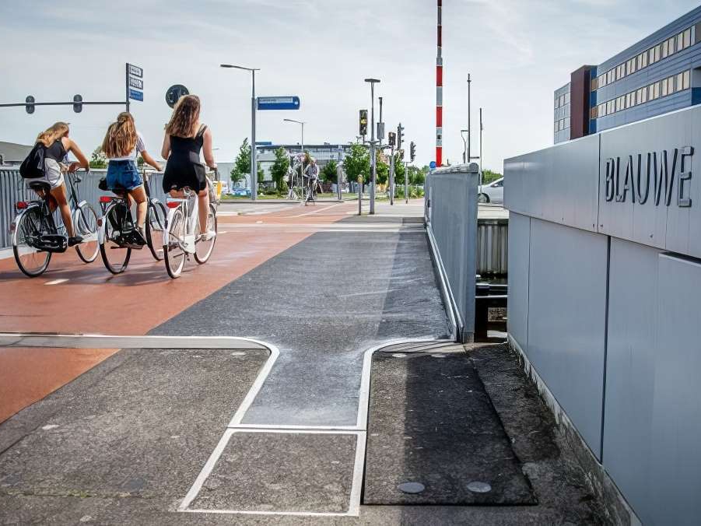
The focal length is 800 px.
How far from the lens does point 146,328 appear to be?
6.33 meters

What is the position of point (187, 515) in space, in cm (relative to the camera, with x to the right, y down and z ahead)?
(-61, 95, 299)

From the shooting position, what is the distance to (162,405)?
428cm

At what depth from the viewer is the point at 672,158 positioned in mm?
2162

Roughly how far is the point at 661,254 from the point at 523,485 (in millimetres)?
1293

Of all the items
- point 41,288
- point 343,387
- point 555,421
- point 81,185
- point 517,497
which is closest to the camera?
point 517,497

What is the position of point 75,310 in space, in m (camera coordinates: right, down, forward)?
(-2.49, 0.43, 7.18)

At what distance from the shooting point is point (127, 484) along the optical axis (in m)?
3.28

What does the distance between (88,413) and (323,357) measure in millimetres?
1687

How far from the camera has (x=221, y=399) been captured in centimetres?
437

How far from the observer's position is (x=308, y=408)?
4.23 m

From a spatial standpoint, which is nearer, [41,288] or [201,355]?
[201,355]

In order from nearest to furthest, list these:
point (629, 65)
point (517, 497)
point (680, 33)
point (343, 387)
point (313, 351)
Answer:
point (517, 497), point (343, 387), point (313, 351), point (680, 33), point (629, 65)

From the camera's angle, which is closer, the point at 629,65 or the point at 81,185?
the point at 81,185

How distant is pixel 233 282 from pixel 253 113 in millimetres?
42005

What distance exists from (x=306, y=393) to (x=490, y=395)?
103 cm

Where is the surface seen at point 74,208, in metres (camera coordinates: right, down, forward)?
(-3.54, -0.70, 10.19)

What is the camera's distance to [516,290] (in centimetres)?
535

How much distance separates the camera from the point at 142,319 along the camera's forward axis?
6.74m

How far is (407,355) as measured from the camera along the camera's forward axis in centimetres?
537

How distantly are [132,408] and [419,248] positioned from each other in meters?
9.60

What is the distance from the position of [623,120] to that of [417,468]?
68.4 m

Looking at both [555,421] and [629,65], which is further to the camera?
[629,65]
